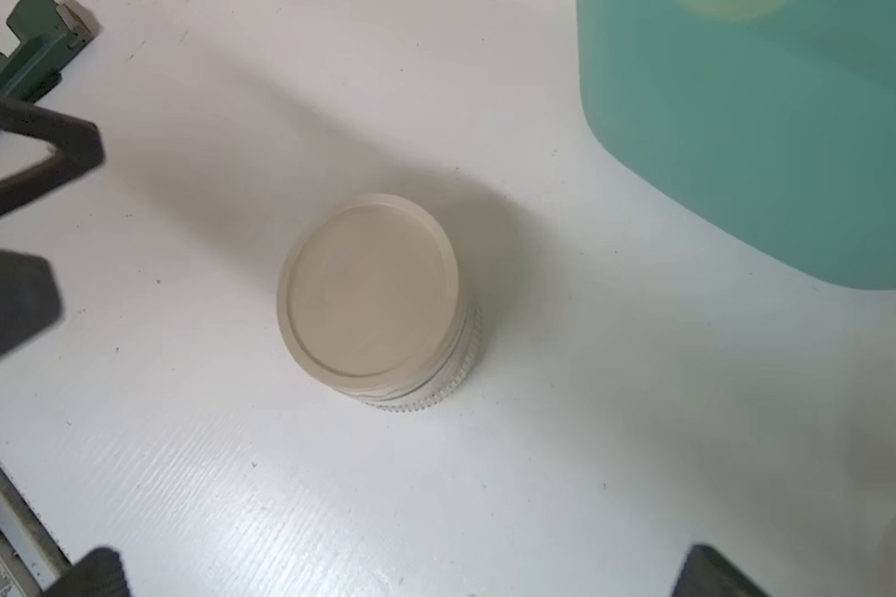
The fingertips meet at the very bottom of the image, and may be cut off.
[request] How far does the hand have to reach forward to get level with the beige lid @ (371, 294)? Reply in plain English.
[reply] Depth-wise, along the approach, the beige lid @ (371, 294) lies in front of the fingers by 135 mm.
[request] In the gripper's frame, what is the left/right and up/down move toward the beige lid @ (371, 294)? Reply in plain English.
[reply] To line the gripper up with the beige lid @ (371, 294) in its own frame, it should move 10 mm to the left and 26 mm down.
